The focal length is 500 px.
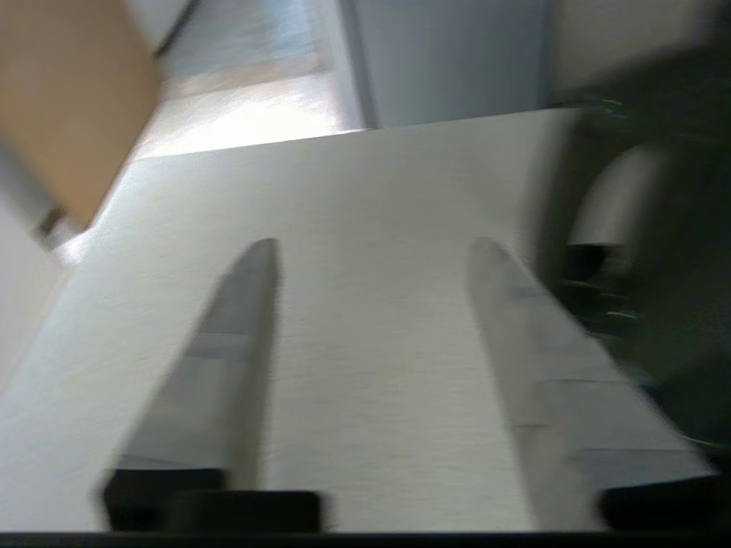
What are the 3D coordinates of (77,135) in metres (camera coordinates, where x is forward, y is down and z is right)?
(2.209, -0.645, -1.339)

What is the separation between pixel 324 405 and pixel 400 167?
0.978 ft

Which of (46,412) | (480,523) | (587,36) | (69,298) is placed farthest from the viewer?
(587,36)

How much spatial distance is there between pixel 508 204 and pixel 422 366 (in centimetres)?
20.2

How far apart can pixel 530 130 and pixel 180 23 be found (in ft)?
12.64

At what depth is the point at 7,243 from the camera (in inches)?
66.67

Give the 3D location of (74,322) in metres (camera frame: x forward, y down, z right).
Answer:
(0.516, 0.053, -0.318)

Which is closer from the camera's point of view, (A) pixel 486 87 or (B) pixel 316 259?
(B) pixel 316 259

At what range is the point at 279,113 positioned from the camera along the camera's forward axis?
263.8 cm

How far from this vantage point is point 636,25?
65.78 inches

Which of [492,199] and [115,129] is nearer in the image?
[492,199]

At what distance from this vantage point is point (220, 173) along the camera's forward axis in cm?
64.3

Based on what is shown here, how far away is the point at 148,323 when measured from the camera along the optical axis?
495 millimetres

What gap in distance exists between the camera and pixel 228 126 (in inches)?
104.99

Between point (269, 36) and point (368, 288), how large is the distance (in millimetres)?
3337

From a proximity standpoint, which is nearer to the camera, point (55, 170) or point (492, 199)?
point (492, 199)

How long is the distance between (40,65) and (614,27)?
2.21 metres

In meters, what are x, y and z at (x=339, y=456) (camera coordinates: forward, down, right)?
(0.375, 0.139, -0.021)

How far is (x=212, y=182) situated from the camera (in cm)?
63.6

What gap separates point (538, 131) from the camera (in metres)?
0.58

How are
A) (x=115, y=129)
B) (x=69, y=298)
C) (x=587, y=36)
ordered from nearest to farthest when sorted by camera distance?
1. (x=69, y=298)
2. (x=587, y=36)
3. (x=115, y=129)

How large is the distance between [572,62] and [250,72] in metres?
1.92

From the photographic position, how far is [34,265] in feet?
5.95
